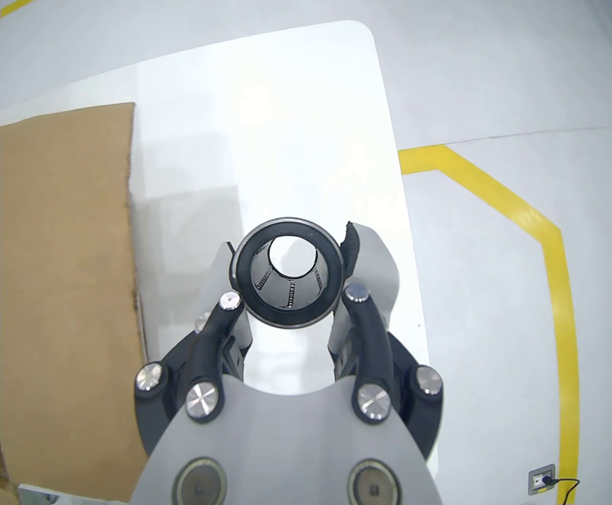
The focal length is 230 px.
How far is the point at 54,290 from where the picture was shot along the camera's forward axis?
0.354 ft

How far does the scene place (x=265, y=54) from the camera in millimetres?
278

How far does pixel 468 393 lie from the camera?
2.577 feet

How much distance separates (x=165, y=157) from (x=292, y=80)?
18.6cm

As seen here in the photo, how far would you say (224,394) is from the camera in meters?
0.059

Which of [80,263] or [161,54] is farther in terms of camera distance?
[161,54]

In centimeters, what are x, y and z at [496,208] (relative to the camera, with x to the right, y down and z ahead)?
(74.6, -13.0, 81.8)

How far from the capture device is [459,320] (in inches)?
31.65

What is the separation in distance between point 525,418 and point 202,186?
1.328 metres

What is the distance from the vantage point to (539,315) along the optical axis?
2.566 feet

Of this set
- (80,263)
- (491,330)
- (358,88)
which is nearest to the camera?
(80,263)

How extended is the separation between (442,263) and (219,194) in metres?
0.840

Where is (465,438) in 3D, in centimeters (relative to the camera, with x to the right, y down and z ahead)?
(62.7, 73.5, 77.5)

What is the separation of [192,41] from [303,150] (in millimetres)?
1136

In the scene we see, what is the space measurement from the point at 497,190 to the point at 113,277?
1.130 metres

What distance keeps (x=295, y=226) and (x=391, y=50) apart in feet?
3.878

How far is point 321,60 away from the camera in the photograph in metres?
0.273

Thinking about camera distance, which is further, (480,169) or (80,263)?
(480,169)

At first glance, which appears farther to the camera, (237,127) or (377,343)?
(237,127)

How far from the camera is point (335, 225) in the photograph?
0.879ft

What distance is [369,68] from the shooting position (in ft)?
0.880

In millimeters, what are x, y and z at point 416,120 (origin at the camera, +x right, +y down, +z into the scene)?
(456, -478, 862)

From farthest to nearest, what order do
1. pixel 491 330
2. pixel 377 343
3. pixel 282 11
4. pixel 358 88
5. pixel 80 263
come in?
1. pixel 282 11
2. pixel 491 330
3. pixel 358 88
4. pixel 80 263
5. pixel 377 343
